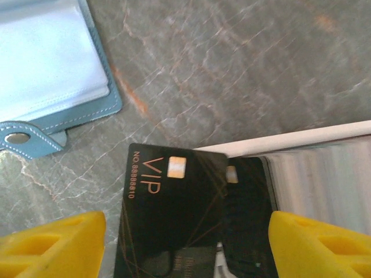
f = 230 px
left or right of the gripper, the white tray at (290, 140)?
Relative to my fingers, the white tray at (290, 140) is on my right.
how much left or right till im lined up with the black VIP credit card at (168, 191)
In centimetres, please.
For the fingers to line up with the black VIP credit card at (168, 191), the hand should shift 1.1 cm to the left.
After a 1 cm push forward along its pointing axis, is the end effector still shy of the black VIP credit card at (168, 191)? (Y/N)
Y
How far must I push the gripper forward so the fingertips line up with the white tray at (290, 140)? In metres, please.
The axial distance from the jaws to the white tray at (290, 140) is 0.051 m.
